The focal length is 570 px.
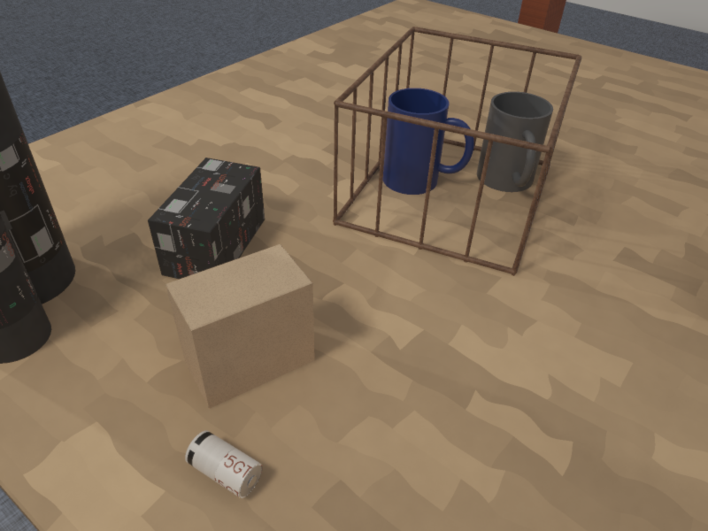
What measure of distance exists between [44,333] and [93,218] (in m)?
0.18

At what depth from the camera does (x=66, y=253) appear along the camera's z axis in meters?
0.56

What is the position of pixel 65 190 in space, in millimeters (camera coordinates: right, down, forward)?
(-346, -90, 685)

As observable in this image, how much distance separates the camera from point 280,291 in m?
0.43

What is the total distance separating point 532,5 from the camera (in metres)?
1.58

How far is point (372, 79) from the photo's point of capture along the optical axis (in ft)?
2.06

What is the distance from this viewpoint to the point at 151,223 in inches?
20.96

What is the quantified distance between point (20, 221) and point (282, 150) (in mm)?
359

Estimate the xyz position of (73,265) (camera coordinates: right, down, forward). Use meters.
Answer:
(-0.281, 0.000, 0.572)

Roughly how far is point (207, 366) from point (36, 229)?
0.22 metres

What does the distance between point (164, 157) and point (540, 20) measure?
1.26 m

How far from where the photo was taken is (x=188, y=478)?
0.41m

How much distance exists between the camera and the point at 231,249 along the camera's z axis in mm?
575

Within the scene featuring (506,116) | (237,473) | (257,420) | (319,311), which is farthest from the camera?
(506,116)

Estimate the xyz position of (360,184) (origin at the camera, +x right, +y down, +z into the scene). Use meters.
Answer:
(0.008, -0.100, 0.703)

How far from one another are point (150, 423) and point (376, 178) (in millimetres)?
410

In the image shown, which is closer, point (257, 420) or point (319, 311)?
point (257, 420)

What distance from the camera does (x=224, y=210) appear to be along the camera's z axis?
0.55 m

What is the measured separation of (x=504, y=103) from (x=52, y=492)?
61.7cm

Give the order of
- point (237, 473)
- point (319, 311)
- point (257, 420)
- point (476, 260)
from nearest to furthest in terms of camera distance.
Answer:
point (237, 473) → point (257, 420) → point (319, 311) → point (476, 260)

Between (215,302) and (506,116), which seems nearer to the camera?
(215,302)

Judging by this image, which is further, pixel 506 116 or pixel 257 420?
pixel 506 116

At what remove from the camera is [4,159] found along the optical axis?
457 millimetres
